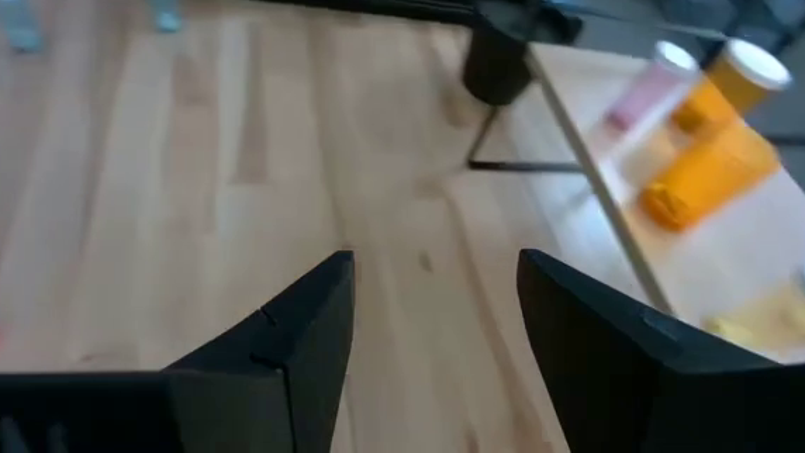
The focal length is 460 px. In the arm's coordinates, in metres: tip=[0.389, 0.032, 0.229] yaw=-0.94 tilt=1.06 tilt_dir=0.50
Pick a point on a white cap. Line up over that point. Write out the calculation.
White cap: at (755, 64)
Going straight down, the gripper lands: below the picture
Error right in the picture ≈ 0.247 m
Error up in the picture ≈ 0.218 m
Picture right, in the arm's axes = (cos(yaw), sin(yaw)) = (cos(-0.94), sin(-0.94)) = (0.590, -0.808)
Picture up, in the arm's axes = (-sin(yaw), cos(yaw)) = (0.808, 0.590)
Move = error right × picture right + error up × picture up = 0.247 × (0.590, -0.808) + 0.218 × (0.808, 0.590) = (0.322, -0.071) m
Goal = tip + move = (0.389, 0.032) + (0.322, -0.071) = (0.711, -0.039) m
Distance to move = √(0.322² + (-0.071)²) = 0.330 m
Lined up before the move (within 0.02 m)? 0.330 ≥ 0.02, so no
